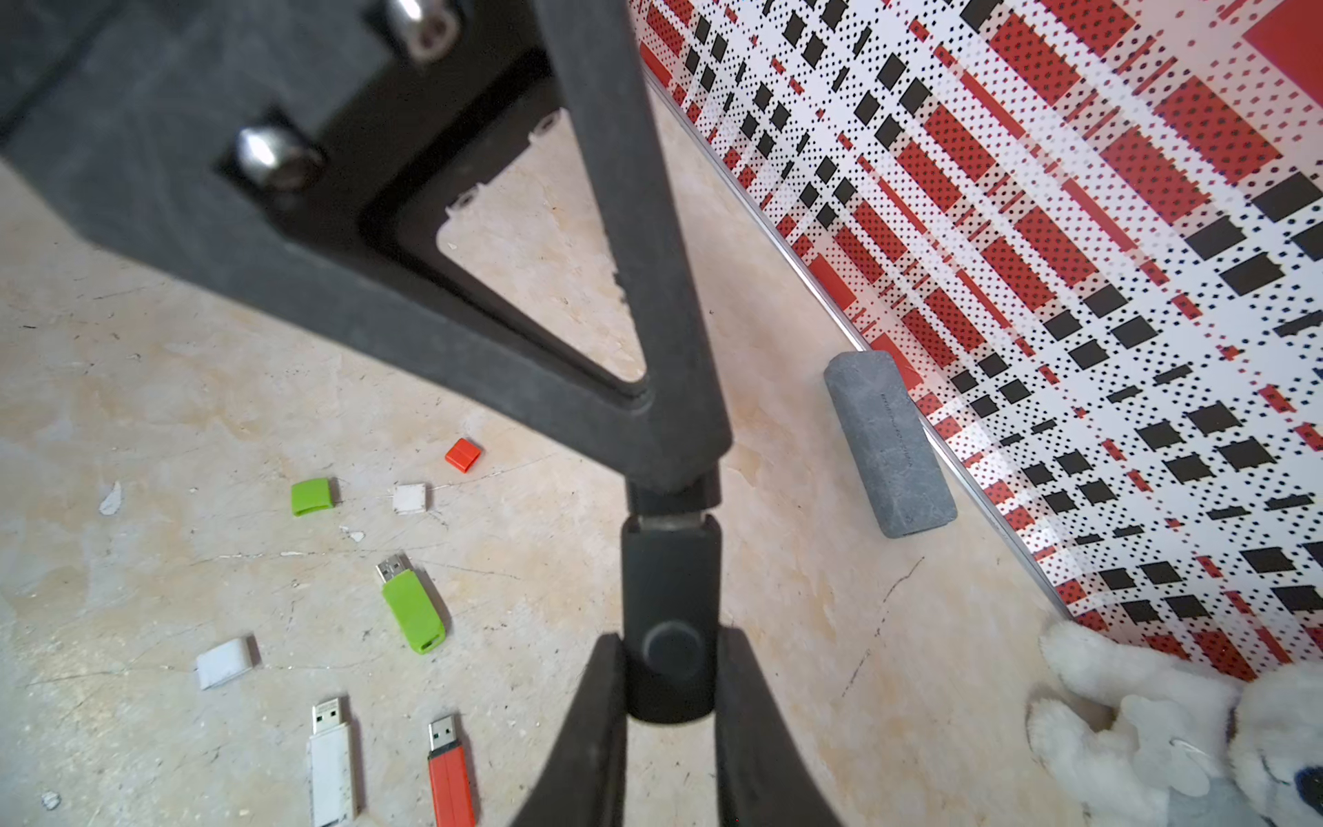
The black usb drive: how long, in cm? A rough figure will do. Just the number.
4

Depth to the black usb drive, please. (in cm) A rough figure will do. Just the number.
9

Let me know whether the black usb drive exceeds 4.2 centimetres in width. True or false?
False

